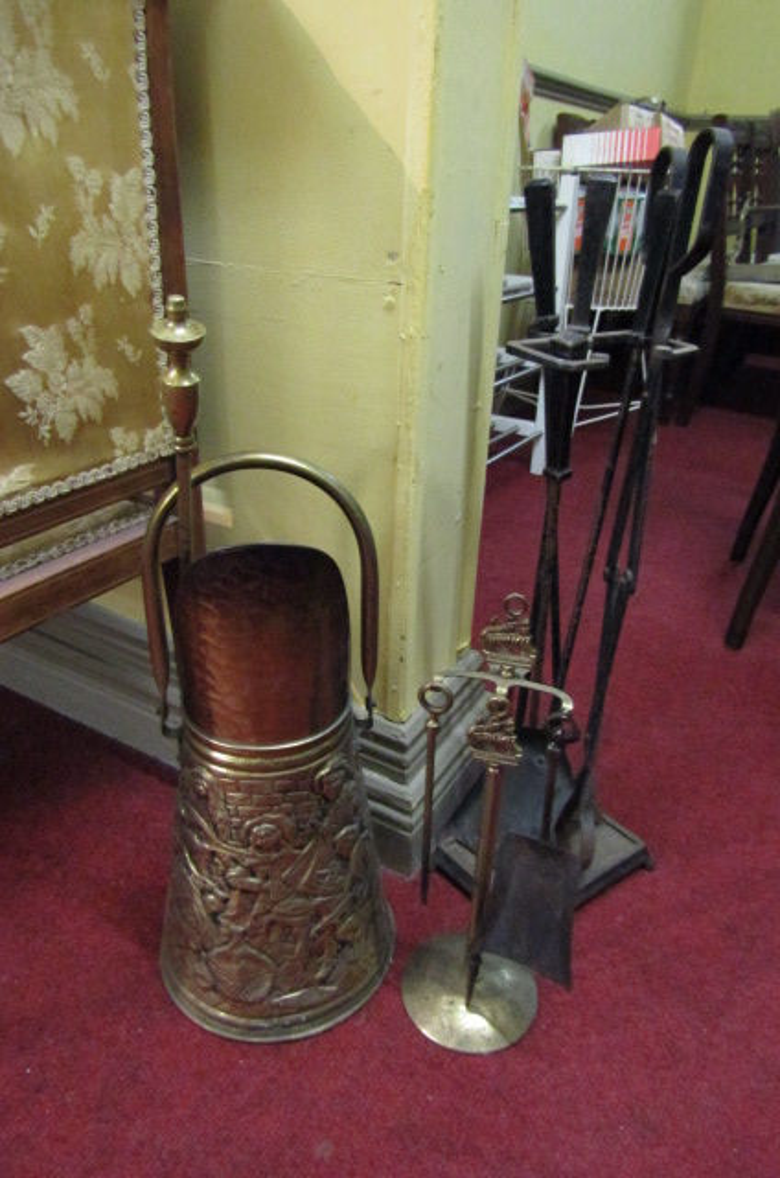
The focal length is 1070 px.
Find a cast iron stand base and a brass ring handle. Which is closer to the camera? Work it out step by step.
Cast iron stand base: at (528, 823), depth ≈ 113.8 cm
Brass ring handle: at (273, 466), depth ≈ 84.5 cm
Depths: 84.5 < 113.8
Closer: brass ring handle
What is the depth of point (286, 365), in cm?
101.3
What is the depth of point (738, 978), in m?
1.035
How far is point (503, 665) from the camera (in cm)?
85.6
